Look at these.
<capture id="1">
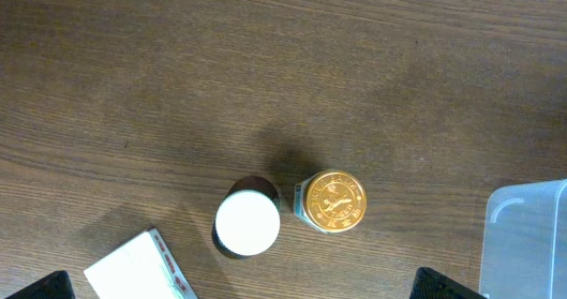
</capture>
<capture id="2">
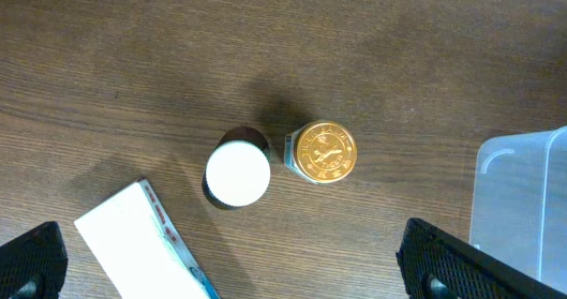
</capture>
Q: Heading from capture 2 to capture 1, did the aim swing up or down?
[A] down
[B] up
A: B
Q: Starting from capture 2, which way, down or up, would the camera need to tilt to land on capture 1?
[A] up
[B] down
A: A
